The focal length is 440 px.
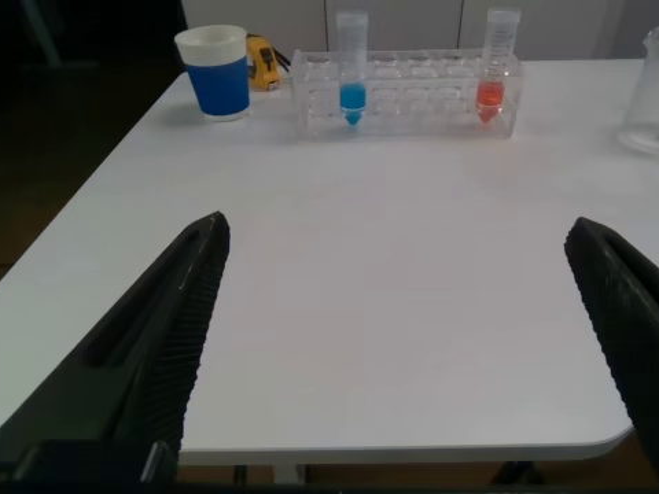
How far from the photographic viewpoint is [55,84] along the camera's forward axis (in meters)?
2.797

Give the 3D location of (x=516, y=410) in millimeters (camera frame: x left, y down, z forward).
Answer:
(-102, 89, 234)

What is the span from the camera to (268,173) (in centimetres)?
44.0

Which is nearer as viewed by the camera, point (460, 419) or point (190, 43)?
point (460, 419)

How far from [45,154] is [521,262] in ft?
7.839

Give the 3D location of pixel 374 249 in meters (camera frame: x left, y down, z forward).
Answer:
(-0.035, 0.002, 0.344)

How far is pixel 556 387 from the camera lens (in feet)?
0.798

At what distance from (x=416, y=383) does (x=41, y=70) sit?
3.573m

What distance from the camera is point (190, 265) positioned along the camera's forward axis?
9.6 cm

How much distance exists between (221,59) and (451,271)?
344mm

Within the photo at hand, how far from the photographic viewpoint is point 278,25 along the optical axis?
4.173 feet

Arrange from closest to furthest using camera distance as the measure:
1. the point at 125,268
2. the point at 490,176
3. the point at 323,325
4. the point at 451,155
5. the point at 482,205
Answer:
the point at 323,325 < the point at 125,268 < the point at 482,205 < the point at 490,176 < the point at 451,155

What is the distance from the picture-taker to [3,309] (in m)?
0.321

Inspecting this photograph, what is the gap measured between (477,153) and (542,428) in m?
0.296

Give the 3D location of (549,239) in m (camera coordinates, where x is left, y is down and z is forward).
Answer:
(-0.174, -0.006, 0.340)

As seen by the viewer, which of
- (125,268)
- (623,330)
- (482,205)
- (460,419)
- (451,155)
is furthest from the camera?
(451,155)

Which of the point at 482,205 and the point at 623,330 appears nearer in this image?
the point at 623,330

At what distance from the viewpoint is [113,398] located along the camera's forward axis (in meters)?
0.070

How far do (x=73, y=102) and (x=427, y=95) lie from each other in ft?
8.906

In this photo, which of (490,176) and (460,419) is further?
(490,176)

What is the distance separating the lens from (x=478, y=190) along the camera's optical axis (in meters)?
0.398

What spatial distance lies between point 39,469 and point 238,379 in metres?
0.208

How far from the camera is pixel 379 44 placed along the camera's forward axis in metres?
1.335
